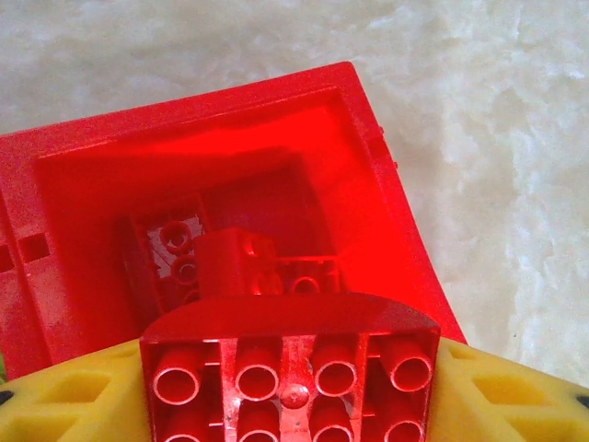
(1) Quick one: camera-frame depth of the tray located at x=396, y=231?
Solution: 12.5cm
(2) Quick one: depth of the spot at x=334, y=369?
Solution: 7.1cm
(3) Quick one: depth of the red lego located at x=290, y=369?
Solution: 7.1cm
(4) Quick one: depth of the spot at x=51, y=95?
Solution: 18.5cm
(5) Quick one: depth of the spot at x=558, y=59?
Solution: 26.2cm
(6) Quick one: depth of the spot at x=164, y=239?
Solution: 15.8cm
